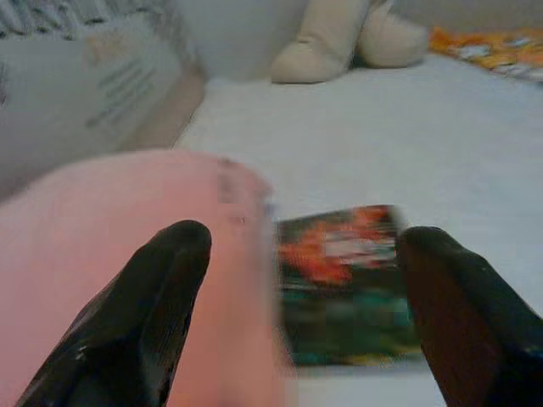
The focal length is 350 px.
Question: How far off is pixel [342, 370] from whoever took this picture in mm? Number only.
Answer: 256

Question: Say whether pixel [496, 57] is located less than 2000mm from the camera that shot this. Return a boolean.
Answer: true

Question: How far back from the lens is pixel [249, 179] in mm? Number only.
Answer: 363

